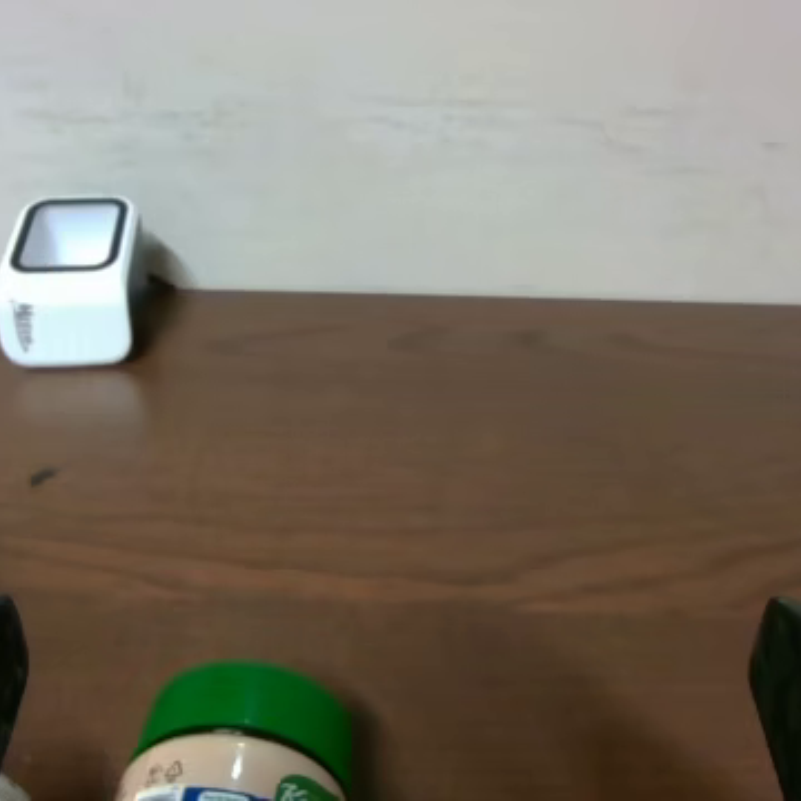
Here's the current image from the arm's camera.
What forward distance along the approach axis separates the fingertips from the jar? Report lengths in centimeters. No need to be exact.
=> 7
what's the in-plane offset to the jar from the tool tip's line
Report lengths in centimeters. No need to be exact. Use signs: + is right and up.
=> (-4, -9)
